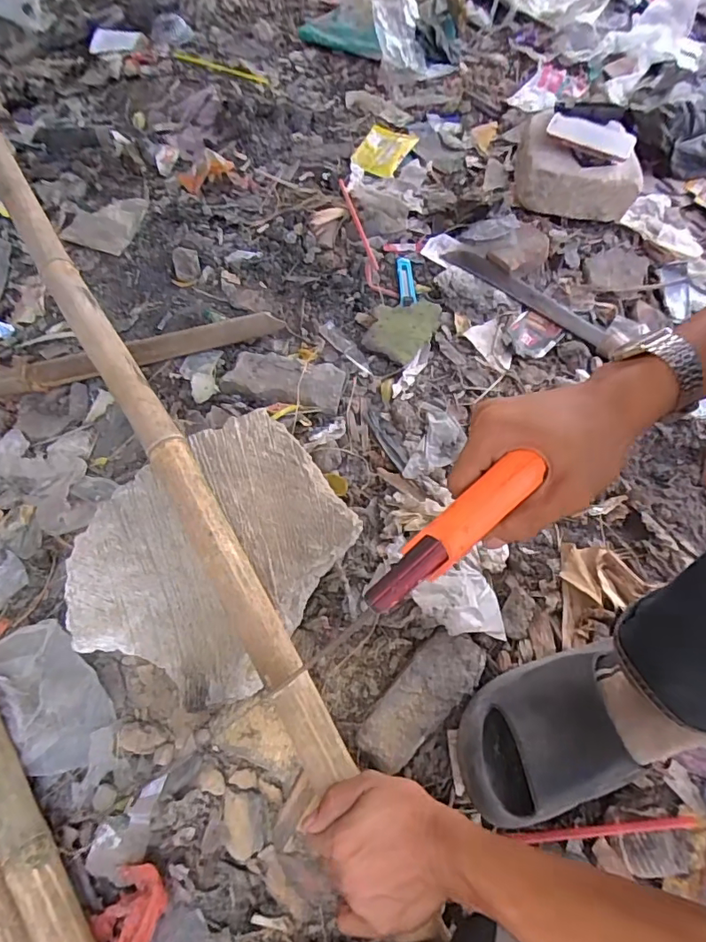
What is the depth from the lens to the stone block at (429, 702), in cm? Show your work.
Edges: (473, 641), (366, 759)
Real span across the view ≈ 16.2 cm
Span in the image = sqrt((473 - 366)^2 + (759 - 641)^2) = 159 px
Focal length ≈ 510 px
Depth = focal length * real span / span in the image = 510 * 16.2 / 159 = 52.0 cm
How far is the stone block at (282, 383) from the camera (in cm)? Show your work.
Edges: (222, 376), (341, 398)
Real span across the view ≈ 16.8 cm
Span in the image = sqrt((341 - 222)^2 + (398 - 376)^2) = 121 px
Depth = focal length * real span / span in the image = 510 * 16.8 / 121 = 70.8 cm
